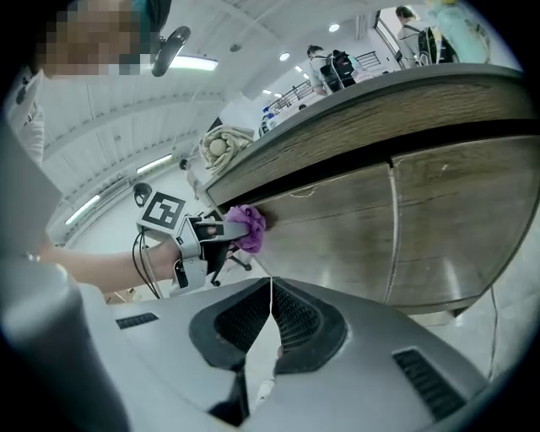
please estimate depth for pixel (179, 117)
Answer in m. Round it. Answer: 2.30 m from the camera.
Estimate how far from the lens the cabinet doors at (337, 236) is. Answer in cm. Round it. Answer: Around 22 cm.
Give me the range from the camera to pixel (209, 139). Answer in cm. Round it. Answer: I'd estimate 20 cm.
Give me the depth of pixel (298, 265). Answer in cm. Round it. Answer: 33 cm, roughly.
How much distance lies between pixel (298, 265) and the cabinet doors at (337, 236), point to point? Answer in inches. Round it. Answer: About 6 in apart.
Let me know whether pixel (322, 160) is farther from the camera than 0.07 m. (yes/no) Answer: yes
